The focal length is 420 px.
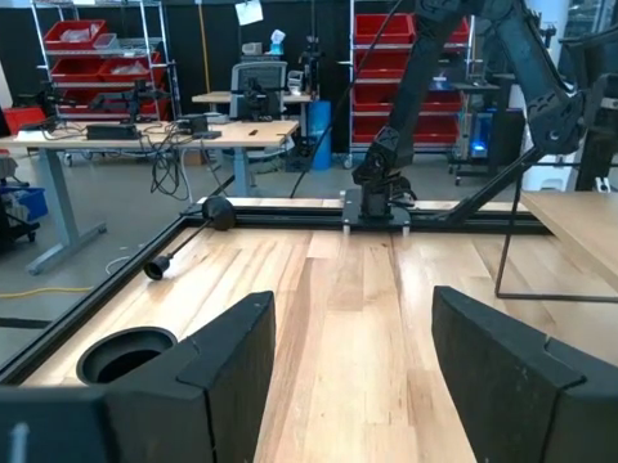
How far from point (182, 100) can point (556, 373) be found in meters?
5.197

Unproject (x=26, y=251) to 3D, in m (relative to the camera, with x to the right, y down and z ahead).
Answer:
(-1.940, 0.138, 2.884)

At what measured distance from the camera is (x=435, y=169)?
14.521 ft

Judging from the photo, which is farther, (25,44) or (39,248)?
(25,44)

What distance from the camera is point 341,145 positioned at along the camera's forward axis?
15.554 feet

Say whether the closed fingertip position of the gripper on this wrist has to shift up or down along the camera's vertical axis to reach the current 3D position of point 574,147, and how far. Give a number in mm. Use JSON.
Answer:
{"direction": "up", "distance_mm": 128}

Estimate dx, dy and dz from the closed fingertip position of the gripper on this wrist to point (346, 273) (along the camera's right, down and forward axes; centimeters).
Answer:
(4.4, 4.3, 51.3)

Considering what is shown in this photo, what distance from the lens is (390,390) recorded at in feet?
1.307

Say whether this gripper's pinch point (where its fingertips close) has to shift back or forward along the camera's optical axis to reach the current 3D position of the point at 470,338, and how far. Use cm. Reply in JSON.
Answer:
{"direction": "back", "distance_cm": 2.5}

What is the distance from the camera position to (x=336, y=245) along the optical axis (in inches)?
28.29

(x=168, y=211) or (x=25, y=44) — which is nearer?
(x=168, y=211)

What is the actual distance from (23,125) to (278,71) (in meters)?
1.604

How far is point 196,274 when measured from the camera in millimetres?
630

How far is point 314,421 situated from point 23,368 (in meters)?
0.306

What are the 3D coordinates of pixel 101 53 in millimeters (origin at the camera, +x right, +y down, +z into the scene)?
(-2289, -1965, 4630)

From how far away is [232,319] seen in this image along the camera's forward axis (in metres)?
0.084

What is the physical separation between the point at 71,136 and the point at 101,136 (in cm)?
18.6

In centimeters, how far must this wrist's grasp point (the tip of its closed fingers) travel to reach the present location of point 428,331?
40.8

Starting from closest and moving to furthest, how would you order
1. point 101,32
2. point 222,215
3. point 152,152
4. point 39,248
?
point 222,215 < point 152,152 < point 39,248 < point 101,32

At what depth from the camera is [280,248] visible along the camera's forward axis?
70.7cm

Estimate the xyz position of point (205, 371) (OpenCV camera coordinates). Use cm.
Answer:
(-1.6, 2.1, 6.3)

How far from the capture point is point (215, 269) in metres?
0.647

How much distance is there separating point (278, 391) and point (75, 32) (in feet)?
17.806

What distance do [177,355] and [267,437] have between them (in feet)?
1.061

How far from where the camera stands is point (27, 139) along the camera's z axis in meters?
2.210

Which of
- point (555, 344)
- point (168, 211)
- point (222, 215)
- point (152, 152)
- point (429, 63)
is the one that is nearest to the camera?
point (555, 344)

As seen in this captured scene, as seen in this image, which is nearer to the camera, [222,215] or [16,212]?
[222,215]
